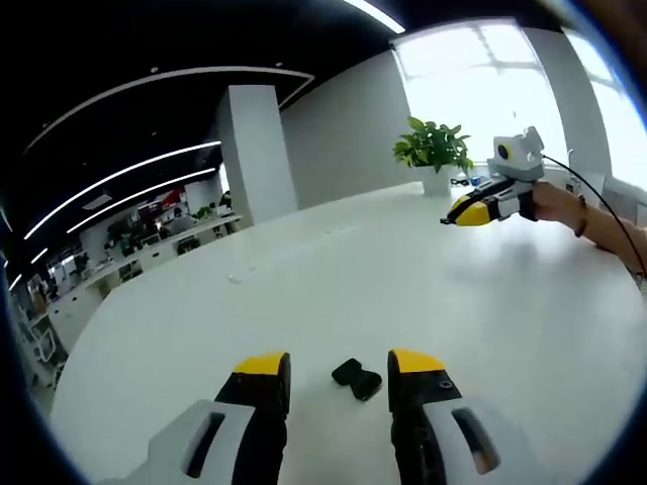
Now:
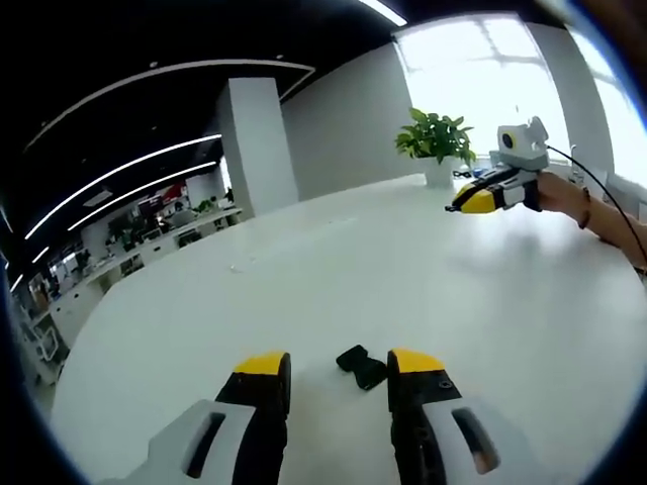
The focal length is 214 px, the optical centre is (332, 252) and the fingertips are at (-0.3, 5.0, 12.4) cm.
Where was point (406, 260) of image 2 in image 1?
[402, 271]
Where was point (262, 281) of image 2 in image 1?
[259, 291]
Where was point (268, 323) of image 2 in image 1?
[266, 333]
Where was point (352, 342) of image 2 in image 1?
[346, 355]
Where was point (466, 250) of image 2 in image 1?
[463, 258]
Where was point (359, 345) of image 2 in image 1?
[353, 358]
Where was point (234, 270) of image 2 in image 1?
[232, 279]
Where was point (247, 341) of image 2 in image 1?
[246, 348]
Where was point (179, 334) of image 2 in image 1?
[179, 342]
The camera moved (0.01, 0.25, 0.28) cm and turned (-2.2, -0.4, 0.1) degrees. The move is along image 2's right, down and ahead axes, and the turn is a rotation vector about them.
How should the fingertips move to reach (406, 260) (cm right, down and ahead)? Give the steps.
Match in image 1: (402, 271)
Lens distortion: small
With the camera's turn undone = (402, 271) rotated by (2.2, 0.4, -0.1) degrees = (403, 263)
Disparity in x = 403 - 406 = -3 px, too small to triangulate
Depth ≈ 22.9 cm
Right of the camera ≈ 8.3 cm
Down from the camera ≈ 0.9 cm
From the fingertips = (right, down, depth) - fingertips = (8.3, 0.9, 22.9) - (-0.3, 5.0, 12.4) = (8.6, -4.1, 10.5) cm
Between the fingers? no
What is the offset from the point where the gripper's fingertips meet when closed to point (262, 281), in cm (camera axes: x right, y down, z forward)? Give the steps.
Match in image 1: (259, 291)
Lens distortion: small
With the camera's turn undone = (259, 291) rotated by (2.2, 0.4, -0.1) degrees = (261, 283)
Disparity in y = 283 - 281 = 2 px, too small to triangulate
Depth ≈ 25.2 cm
Right of the camera ≈ -8.7 cm
Down from the camera ≈ 3.6 cm
From the fingertips = (right, down, depth) - fingertips = (-8.7, 3.6, 25.2) - (-0.3, 5.0, 12.4) = (-8.4, -1.4, 12.8) cm
Between the fingers? no
